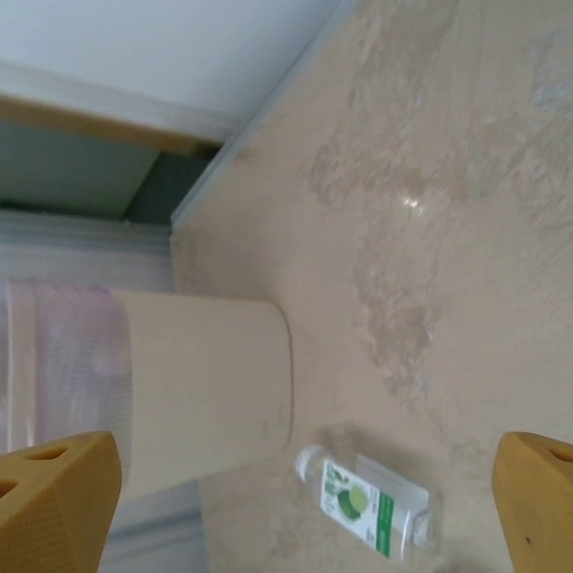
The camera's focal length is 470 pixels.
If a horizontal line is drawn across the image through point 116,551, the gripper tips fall above it.
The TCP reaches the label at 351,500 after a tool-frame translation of 4.1 centimetres right, 30.0 centimetres down and 22.7 centimetres forward.
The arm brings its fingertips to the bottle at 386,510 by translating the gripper 6.7 centimetres right, 27.6 centimetres down and 19.9 centimetres forward.
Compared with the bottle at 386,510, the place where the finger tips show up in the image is higher.
